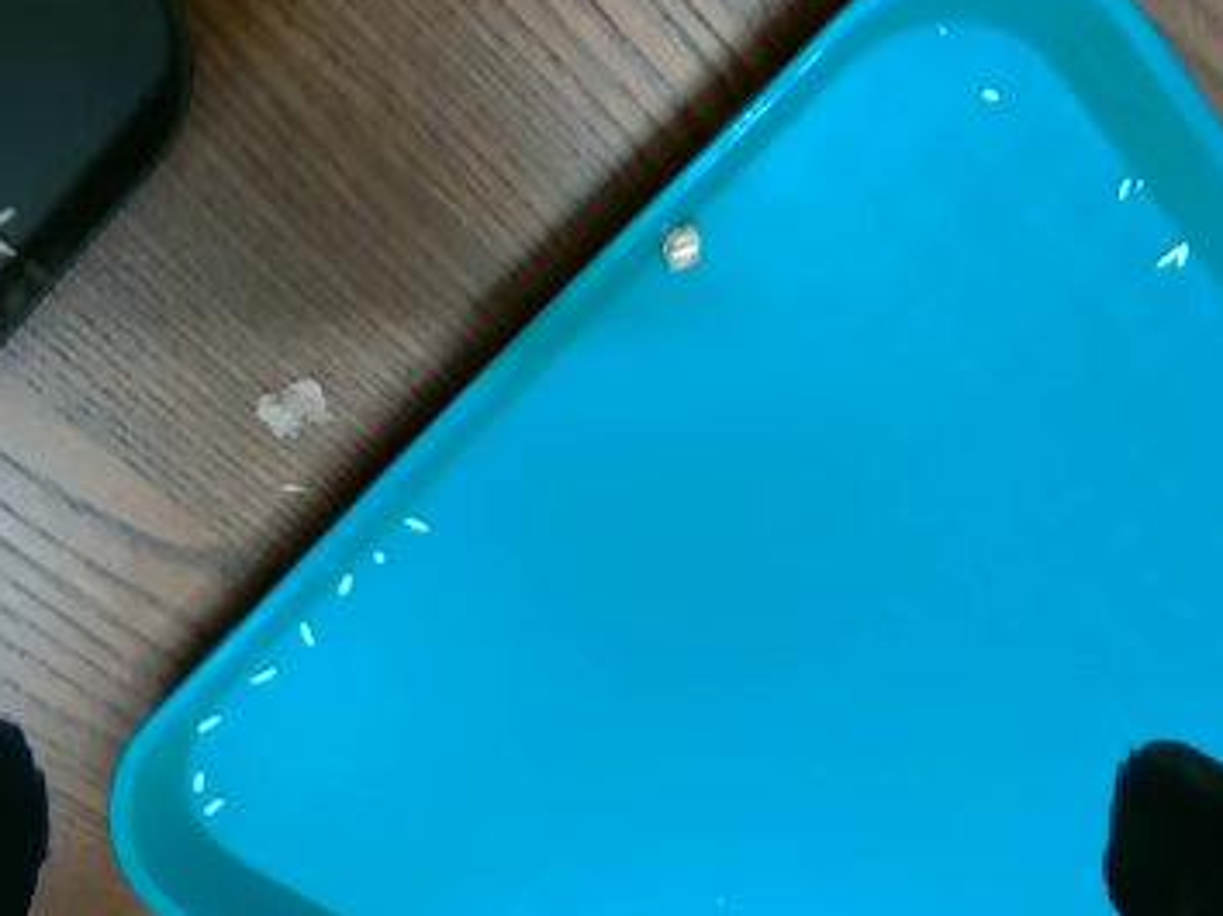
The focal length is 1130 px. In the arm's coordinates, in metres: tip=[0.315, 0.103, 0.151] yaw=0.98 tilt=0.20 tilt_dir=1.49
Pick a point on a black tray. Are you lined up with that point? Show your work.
Black tray: at (36, 88)
Going straight down, the gripper lands at: (450, 287)
Offset right in the picture ≈ -0.077 m
Offset up in the picture ≈ 0.043 m
Picture right, in the arm's axes = (cos(yaw), sin(yaw)) = (cos(0.98), sin(0.98)) = (0.557, 0.830)
Picture up, in the arm's axes = (-sin(yaw), cos(yaw)) = (-0.830, 0.557)
Move = offset right · picture right + offset up · picture up = -0.077 · (0.557, 0.830) + 0.043 · (-0.830, 0.557) = (-0.079, -0.040) m
New position = tip + move = (0.315, 0.103) + (-0.079, -0.040) = (0.236, 0.063) m
Distance to move = √((-0.079)² + (-0.040)²) = 0.089 m
Lined up (within 0.02 m)? 0.089 ≥ 0.02, so no
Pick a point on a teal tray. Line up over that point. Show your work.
Teal tray: at (927, 502)
Going straight down, the gripper lands at: (450, 287)
Offset right in the picture ≈ 0.115 m
Offset up in the picture ≈ -0.059 m
Picture right, in the arm's axes = (cos(yaw), sin(yaw)) = (cos(0.98), sin(0.98)) = (0.557, 0.830)
Picture up, in the arm's axes = (-sin(yaw), cos(yaw)) = (-0.830, 0.557)
Move = offset right · picture right + offset up · picture up = 0.115 · (0.557, 0.830) + (-0.059) · (-0.830, 0.557) = (0.113, 0.063) m
New position = tip + move = (0.315, 0.103) + (0.113, 0.063) = (0.428, 0.166) m
Distance to move = √(0.113² + 0.063²) = 0.129 m
Already lined up (within 0.02 m)? 0.129 ≥ 0.02, so no
